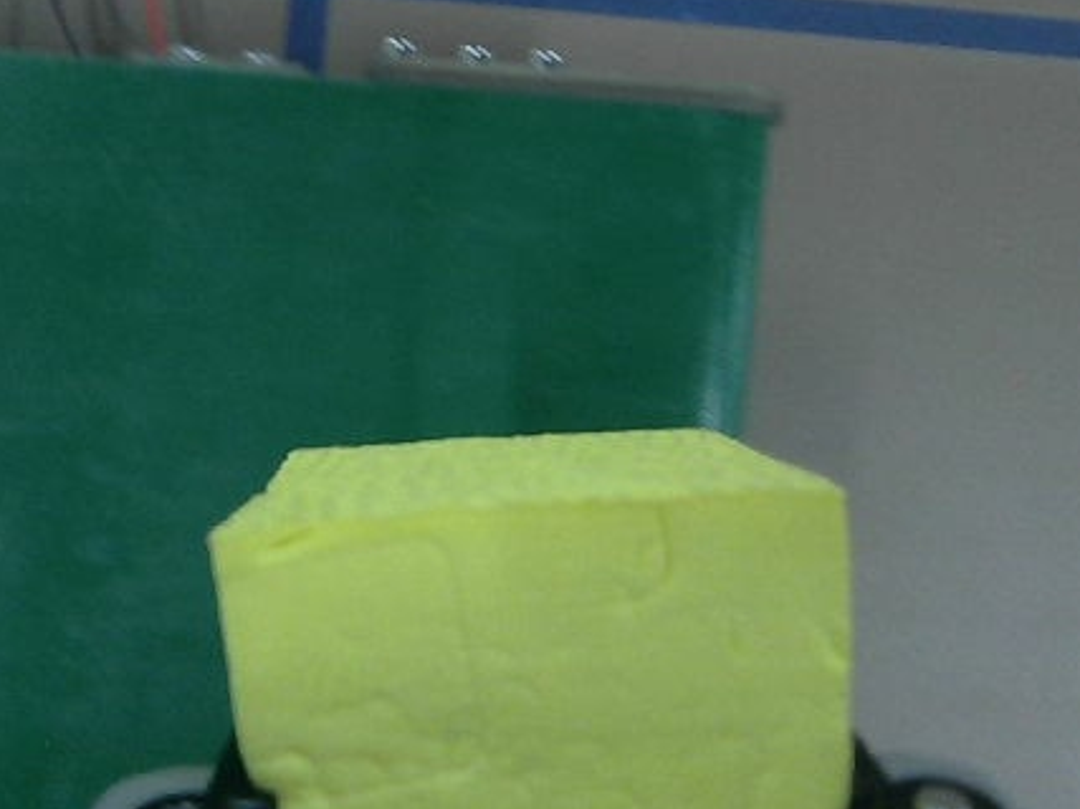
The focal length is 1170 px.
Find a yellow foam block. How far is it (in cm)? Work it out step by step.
Position in the image: (522, 653)
Edge pixels: (228, 652), (848, 652)
Size in the image = 848 − 228 = 620 px
Actual size ≈ 6.3 cm
Depth = focal length × actual size / size in the image = 1170 × 6.3 / 620 = 11.9 cm
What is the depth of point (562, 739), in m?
0.12
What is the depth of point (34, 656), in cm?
21.5
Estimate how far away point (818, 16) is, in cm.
29.3
